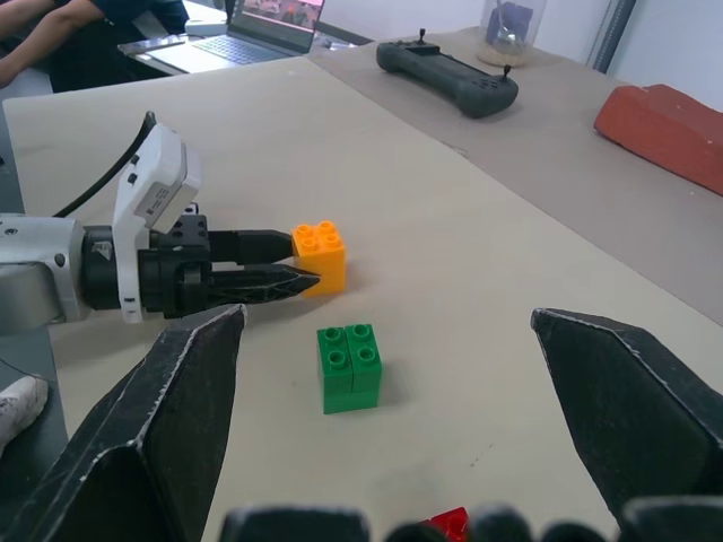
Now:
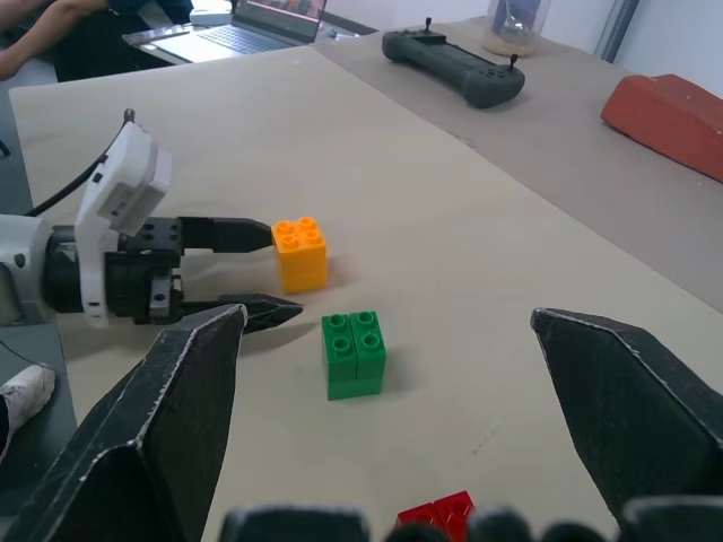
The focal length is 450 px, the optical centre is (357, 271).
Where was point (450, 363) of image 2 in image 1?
[446, 375]
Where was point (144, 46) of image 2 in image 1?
[139, 56]
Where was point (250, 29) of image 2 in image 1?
[245, 40]
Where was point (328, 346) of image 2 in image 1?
[323, 359]
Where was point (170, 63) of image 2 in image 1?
[166, 74]
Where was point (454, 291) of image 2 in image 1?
[450, 303]
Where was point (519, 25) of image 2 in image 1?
[511, 36]
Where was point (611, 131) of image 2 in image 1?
[604, 141]
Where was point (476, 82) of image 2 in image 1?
[470, 93]
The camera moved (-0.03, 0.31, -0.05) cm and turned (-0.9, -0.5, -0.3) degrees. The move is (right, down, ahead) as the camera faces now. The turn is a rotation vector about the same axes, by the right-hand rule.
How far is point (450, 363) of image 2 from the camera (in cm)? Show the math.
Same point in image 1: (446, 375)
Lens distortion: small
With the camera's turn undone = (446, 375) rotated by (0.9, 0.5, 0.3) degrees = (449, 368)
Parallax in y = 368 − 363 = 5 px, too small to triangulate
Depth by eye ≈ 26.8 cm
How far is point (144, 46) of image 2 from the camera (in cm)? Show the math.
Same point in image 1: (139, 56)
Lens distortion: small
With the camera's turn undone = (139, 56) rotated by (0.9, 0.5, 0.3) degrees = (143, 47)
Parallax in x = 143 − 144 = -1 px, too small to triangulate
Depth by eye ≈ 103.4 cm
